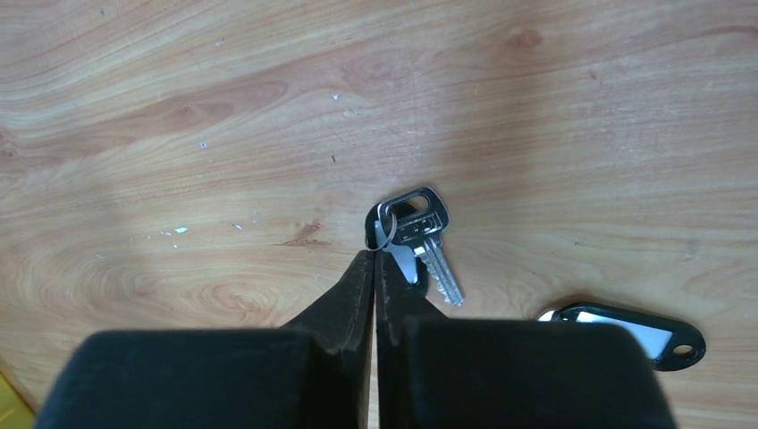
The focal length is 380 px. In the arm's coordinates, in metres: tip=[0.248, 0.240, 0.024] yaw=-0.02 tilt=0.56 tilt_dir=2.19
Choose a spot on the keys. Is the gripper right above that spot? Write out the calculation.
Keys: at (418, 234)
Spot straight below the gripper: (370, 244)
Offset right in the picture ≈ 0.021 m
Offset up in the picture ≈ 0.010 m
Picture right, in the arm's axes = (cos(yaw), sin(yaw)) = (cos(-0.02), sin(-0.02)) = (1.000, -0.020)
Picture up, in the arm's axes = (-sin(yaw), cos(yaw)) = (0.020, 1.000)
Move = offset right × picture right + offset up × picture up = 0.021 × (1.000, -0.020) + 0.010 × (0.020, 1.000) = (0.021, 0.010) m
Goal = tip + move = (0.248, 0.240) + (0.021, 0.010) = (0.269, 0.250) m
Distance to move = √(0.021² + 0.010²) = 0.023 m
Lined up (within 0.02 m)? 0.023 ≥ 0.02, so no
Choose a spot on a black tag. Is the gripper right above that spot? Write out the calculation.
Black tag: at (660, 343)
Spot straight below the gripper: (370, 244)
Offset right in the picture ≈ 0.107 m
Offset up in the picture ≈ -0.019 m
Picture right, in the arm's axes = (cos(yaw), sin(yaw)) = (cos(-0.02), sin(-0.02)) = (1.000, -0.020)
Picture up, in the arm's axes = (-sin(yaw), cos(yaw)) = (0.020, 1.000)
Move = offset right × picture right + offset up × picture up = 0.107 × (1.000, -0.020) + (-0.019) × (0.020, 1.000) = (0.107, -0.021) m
Goal = tip + move = (0.248, 0.240) + (0.107, -0.021) = (0.355, 0.219) m
Distance to move = √(0.107² + (-0.021)²) = 0.109 m
Lined up (within 0.02 m)? 0.109 ≥ 0.02, so no
